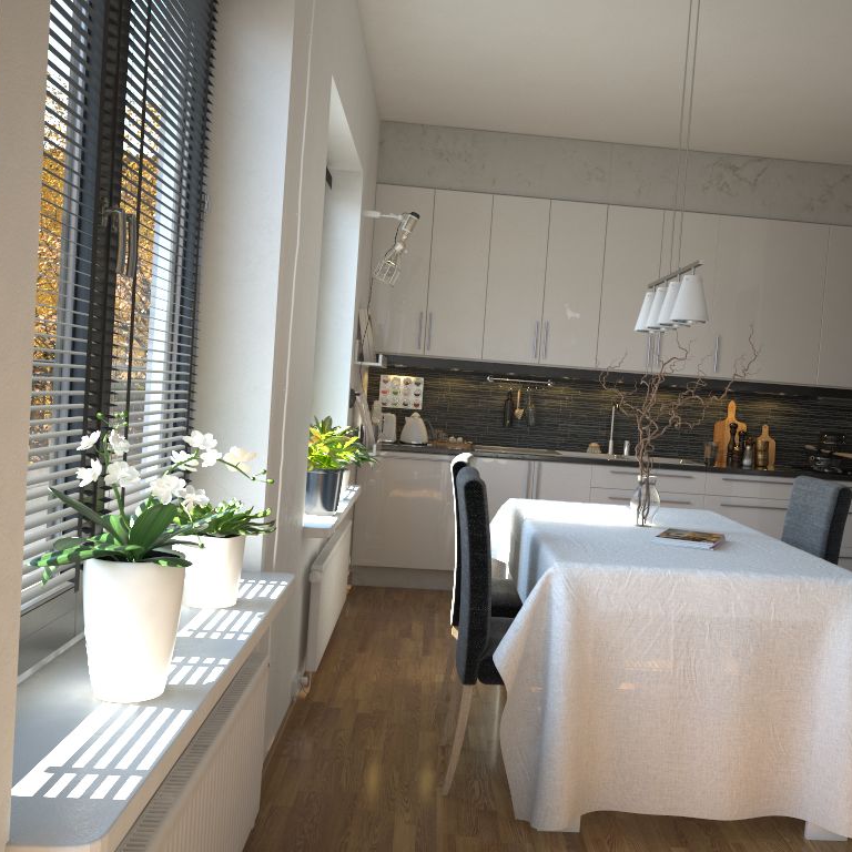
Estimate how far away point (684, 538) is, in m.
3.296
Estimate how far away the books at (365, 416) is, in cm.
539.4
